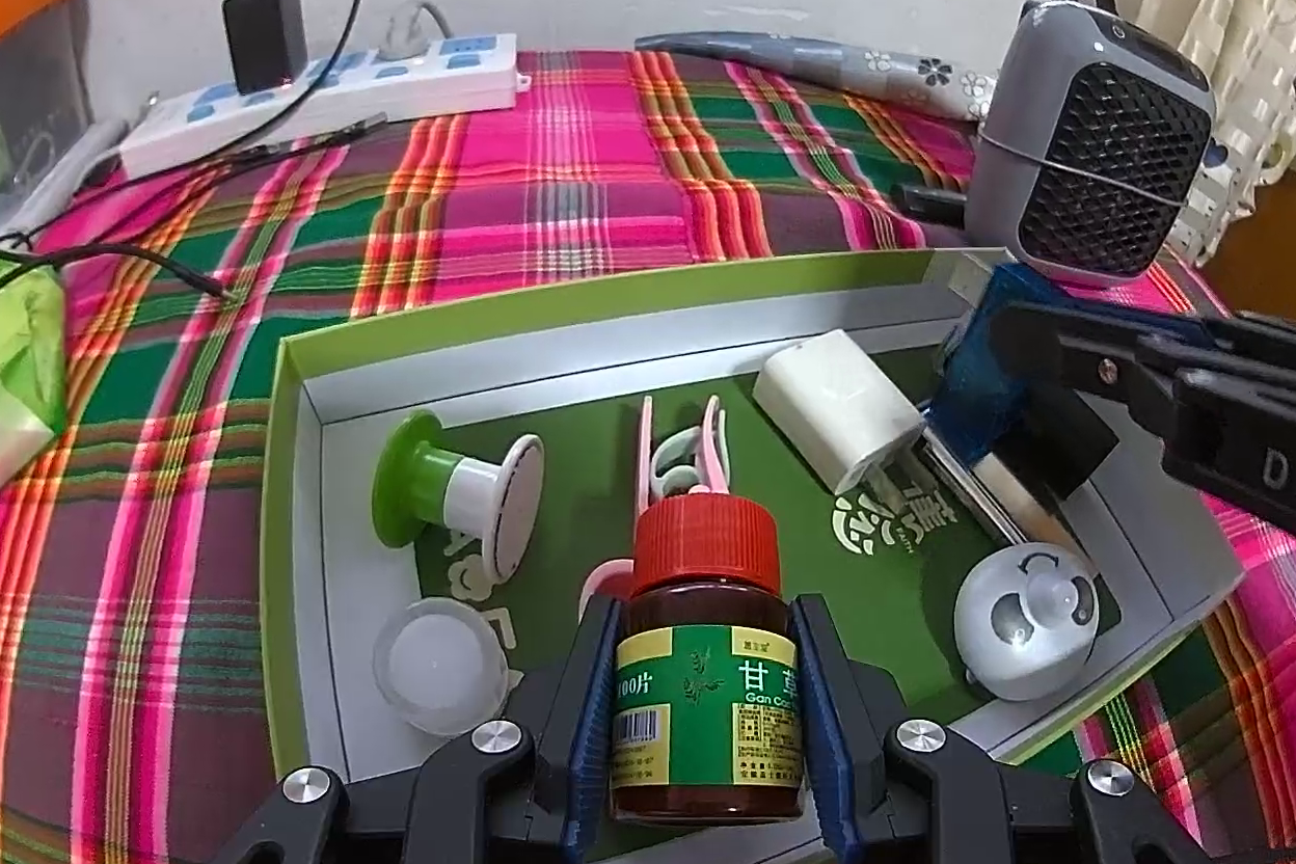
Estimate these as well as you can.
**What's the z-distance of the pill bottle at [704, 734] from the camera? [inches] Format: JSON**
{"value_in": 3.4}

**For a 0.7 inches opening, is the pill bottle at [704, 734] narrow enough? Format: JSON**
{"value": false}

